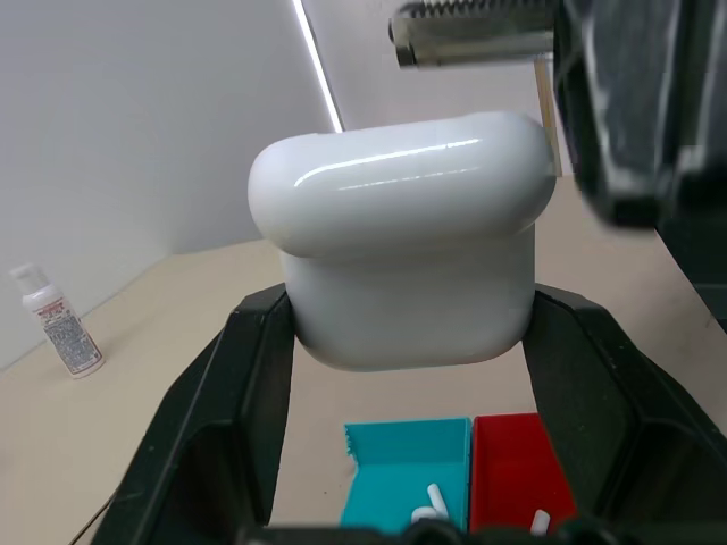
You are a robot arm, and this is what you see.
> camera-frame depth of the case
8.0 cm.
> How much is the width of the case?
4.6 cm.
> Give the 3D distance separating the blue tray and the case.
18.4 cm.
